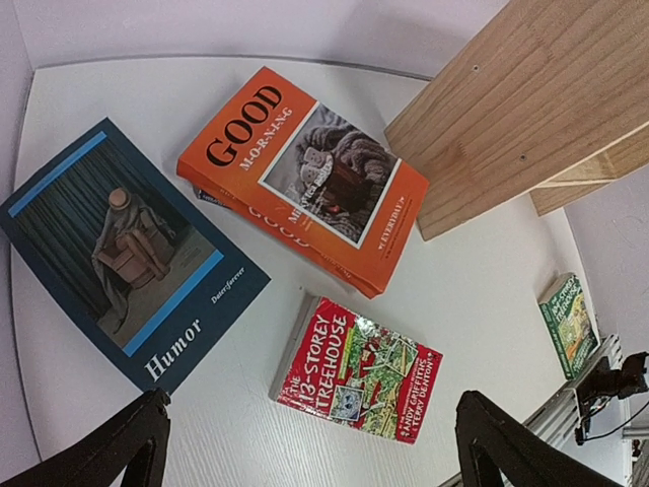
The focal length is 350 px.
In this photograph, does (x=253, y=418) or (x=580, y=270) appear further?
(x=580, y=270)

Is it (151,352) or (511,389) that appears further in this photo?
(511,389)

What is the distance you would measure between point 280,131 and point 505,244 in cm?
47.2

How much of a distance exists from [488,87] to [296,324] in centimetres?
37.0

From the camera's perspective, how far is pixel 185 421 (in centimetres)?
30.9

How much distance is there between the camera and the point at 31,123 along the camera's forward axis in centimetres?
33.3

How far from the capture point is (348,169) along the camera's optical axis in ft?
1.344

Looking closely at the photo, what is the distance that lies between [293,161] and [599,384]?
2.664 ft

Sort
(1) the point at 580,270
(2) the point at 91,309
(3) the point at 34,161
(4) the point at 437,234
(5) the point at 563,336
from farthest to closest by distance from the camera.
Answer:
(1) the point at 580,270 > (5) the point at 563,336 > (4) the point at 437,234 > (3) the point at 34,161 > (2) the point at 91,309

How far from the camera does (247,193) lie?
1.179 ft

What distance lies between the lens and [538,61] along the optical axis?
0.955ft

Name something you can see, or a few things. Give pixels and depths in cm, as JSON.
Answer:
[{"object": "green Treehouse book", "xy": [568, 323], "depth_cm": 57.4}, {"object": "blue Humor book", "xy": [122, 249], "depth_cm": 30.8}, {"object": "red Treehouse book", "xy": [355, 369], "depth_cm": 38.4}, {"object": "orange GOOD book", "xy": [305, 178], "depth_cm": 38.7}]

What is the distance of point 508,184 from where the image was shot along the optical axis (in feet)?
1.194

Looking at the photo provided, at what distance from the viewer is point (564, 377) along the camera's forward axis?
0.559 m

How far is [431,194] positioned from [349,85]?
243mm

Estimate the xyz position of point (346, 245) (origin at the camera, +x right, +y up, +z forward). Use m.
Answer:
(0.033, -0.009, 0.386)

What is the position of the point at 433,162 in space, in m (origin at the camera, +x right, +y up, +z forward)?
(0.168, 0.106, 0.469)

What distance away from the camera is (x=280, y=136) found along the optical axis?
0.389 m
